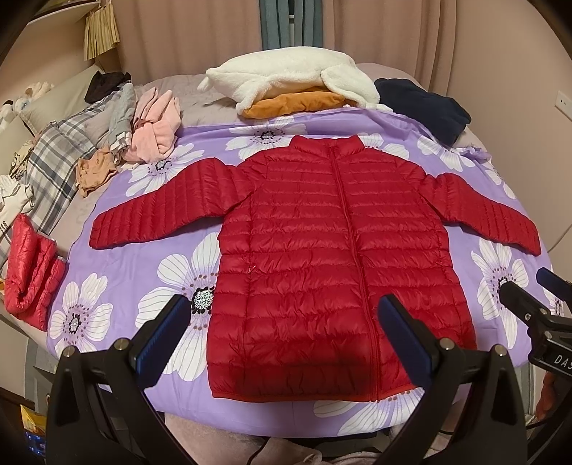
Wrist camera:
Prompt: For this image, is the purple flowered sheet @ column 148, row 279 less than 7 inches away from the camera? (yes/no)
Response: No

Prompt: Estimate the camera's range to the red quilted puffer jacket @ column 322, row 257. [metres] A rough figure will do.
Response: It's about 0.32 metres away.

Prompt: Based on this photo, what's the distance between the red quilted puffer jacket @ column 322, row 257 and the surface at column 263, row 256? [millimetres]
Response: It comes to 87 millimetres.

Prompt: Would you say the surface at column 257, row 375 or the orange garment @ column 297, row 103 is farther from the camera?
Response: The orange garment @ column 297, row 103 is deeper.

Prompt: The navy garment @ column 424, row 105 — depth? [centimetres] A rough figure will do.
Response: 51 centimetres, roughly.

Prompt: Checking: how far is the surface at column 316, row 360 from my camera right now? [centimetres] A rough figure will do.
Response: 24 centimetres.

